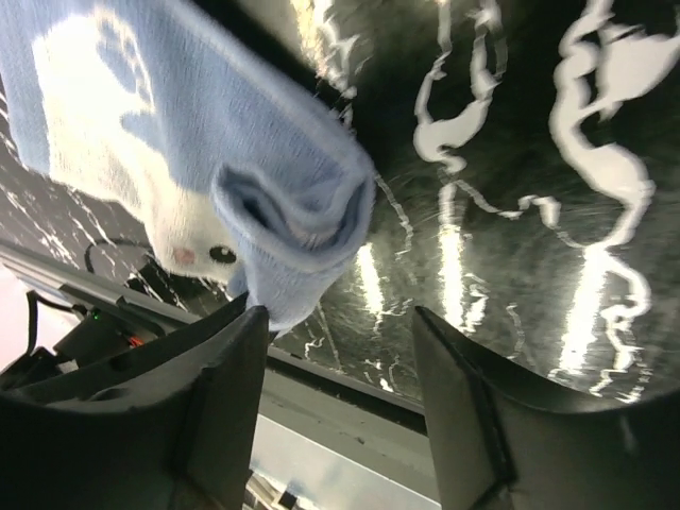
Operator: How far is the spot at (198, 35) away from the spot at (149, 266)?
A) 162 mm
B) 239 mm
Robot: B)
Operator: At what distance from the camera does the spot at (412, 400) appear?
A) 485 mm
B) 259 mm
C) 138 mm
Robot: B)
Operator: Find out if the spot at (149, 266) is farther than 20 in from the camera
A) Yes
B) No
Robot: B)
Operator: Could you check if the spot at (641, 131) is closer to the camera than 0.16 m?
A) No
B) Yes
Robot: B)
